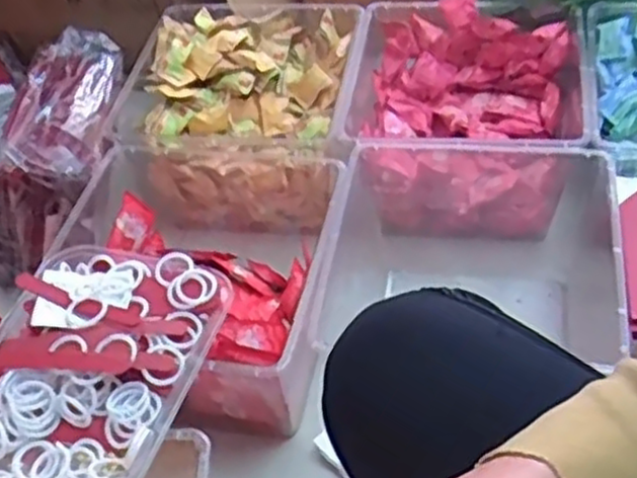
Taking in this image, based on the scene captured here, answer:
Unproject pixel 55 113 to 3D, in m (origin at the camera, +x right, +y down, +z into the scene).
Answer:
(-0.303, -0.143, 0.908)

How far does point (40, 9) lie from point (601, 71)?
0.898 m

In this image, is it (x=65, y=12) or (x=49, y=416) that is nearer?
(x=49, y=416)

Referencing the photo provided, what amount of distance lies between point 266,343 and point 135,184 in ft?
1.122

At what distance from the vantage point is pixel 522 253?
1024 mm

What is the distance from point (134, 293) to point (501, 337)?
39.5 centimetres

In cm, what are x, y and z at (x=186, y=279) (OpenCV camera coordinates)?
(-12.3, 3.9, 72.0)

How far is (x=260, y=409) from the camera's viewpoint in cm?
82.3

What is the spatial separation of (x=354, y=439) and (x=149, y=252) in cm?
59.5

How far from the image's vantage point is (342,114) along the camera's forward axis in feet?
3.304

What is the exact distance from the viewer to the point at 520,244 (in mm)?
1018

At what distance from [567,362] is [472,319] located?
0.063 metres

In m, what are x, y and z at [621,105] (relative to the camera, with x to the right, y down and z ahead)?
(0.405, -0.177, 0.995)

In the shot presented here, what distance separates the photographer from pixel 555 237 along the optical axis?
1002 millimetres

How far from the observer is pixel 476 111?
108.4 cm

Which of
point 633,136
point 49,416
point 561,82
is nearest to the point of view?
point 49,416

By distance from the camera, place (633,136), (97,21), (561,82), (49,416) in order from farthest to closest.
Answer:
(97,21) > (561,82) > (633,136) > (49,416)

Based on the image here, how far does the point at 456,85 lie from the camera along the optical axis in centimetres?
111.2

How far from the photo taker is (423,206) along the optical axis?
101.0 cm

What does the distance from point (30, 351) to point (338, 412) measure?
0.336 m

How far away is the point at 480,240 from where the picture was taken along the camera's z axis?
103.3 cm

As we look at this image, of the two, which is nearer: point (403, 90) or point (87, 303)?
point (87, 303)

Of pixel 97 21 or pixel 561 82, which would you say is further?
pixel 97 21
